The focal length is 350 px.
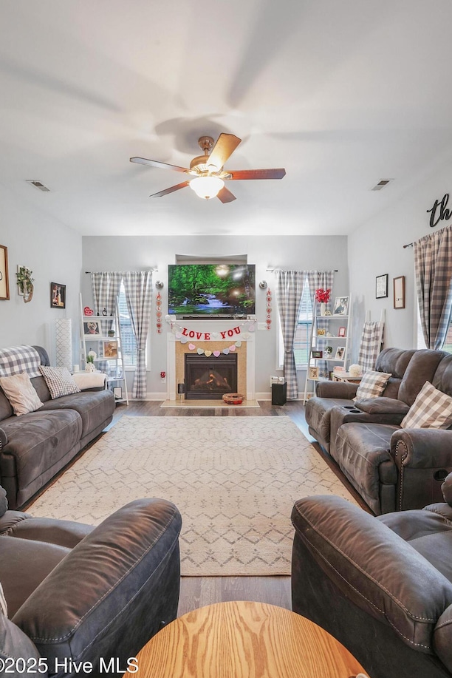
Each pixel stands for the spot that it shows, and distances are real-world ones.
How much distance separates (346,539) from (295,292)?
4959 mm

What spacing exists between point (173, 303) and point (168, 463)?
308cm

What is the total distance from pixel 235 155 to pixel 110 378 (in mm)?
4104

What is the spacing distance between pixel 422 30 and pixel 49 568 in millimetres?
2908

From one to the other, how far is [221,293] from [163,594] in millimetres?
4821

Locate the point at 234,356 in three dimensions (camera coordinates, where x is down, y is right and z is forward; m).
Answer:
(0.30, 0.14, 5.89)

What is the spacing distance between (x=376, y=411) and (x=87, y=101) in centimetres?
310

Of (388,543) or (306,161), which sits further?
(306,161)

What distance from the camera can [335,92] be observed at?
223 centimetres

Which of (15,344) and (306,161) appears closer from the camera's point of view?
(306,161)

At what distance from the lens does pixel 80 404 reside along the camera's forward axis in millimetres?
3474

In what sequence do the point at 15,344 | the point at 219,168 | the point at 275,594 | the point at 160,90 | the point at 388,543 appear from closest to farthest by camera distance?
the point at 388,543 < the point at 275,594 < the point at 160,90 < the point at 219,168 < the point at 15,344

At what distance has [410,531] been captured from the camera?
144 centimetres

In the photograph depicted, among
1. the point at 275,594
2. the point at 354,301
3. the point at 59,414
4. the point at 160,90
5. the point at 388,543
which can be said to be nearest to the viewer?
the point at 388,543

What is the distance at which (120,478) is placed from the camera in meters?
2.93

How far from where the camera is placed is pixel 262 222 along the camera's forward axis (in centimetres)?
504

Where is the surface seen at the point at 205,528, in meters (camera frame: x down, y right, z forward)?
(1.23, -0.13, 2.23)

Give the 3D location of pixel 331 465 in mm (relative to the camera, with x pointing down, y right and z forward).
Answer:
(1163, 973, 3179)

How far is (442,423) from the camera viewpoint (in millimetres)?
2359

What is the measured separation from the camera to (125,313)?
5.95 metres

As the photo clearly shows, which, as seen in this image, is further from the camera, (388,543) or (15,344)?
(15,344)

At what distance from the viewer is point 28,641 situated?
2.39 feet

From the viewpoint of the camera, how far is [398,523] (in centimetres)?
149
